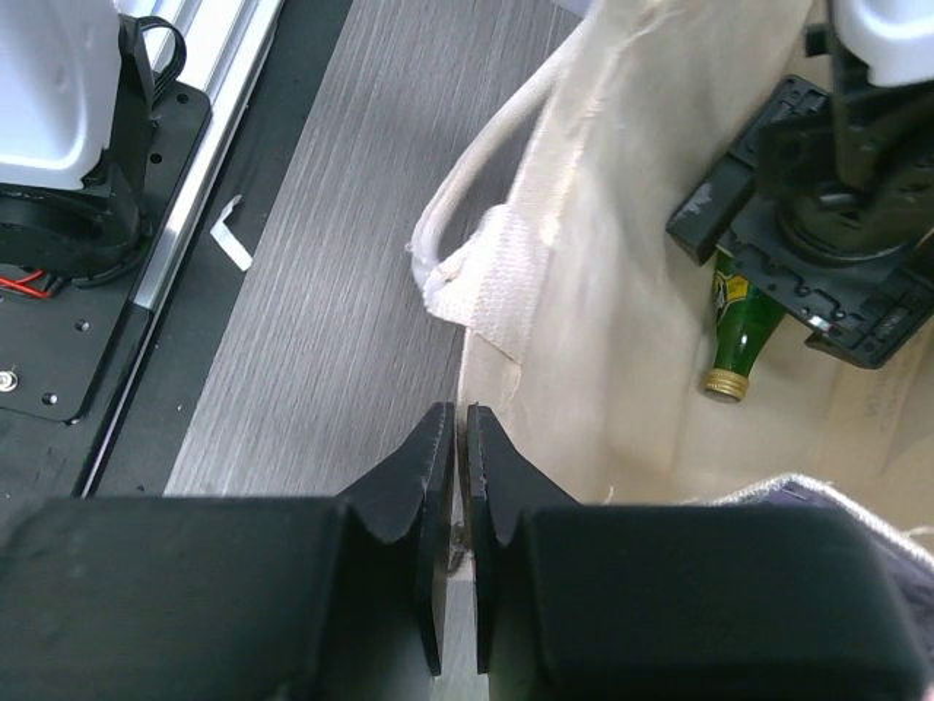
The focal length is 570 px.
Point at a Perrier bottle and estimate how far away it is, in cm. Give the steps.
Pixel: (750, 314)
Edge pixels: (717, 326), (774, 330)
Span in pixels = √((774 - 717)² + (330 - 326)²) = 57 px
Actual span ≈ 3.6 cm
Distance = focal length · actual span / span in pixels = 570 · 3.6 / 57 = 36.0 cm
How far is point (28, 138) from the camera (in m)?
0.18
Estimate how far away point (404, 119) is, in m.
0.38
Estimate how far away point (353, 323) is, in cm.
34.5
